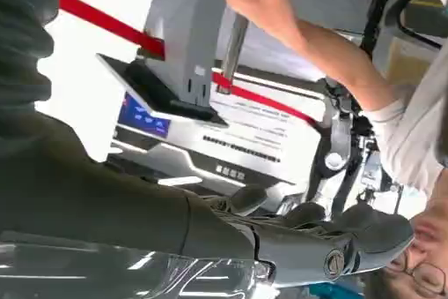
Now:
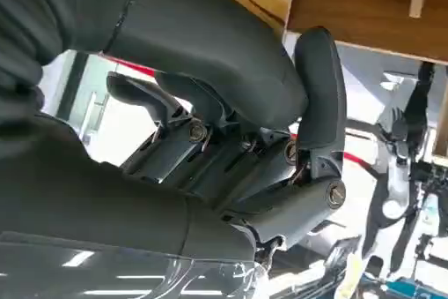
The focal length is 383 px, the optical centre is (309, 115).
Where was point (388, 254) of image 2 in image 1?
[329, 203]
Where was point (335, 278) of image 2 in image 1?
hidden
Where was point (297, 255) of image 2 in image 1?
hidden
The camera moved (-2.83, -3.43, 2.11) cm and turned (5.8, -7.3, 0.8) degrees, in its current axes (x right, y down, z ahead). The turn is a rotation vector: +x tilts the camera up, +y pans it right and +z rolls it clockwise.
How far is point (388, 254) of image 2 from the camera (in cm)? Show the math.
In image 1: (329, 203)
Lens distortion: small
Corrected for the turn = (329, 203) rotated by (-5.8, 7.3, -0.8) degrees = (381, 246)
Disparity in y = 246 - 254 = -8 px, too small to triangulate
Estimated depth: about 178.9 cm
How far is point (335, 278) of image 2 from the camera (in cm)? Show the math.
In image 1: hidden, so can't triangulate
Estimated depth: about 518.0 cm
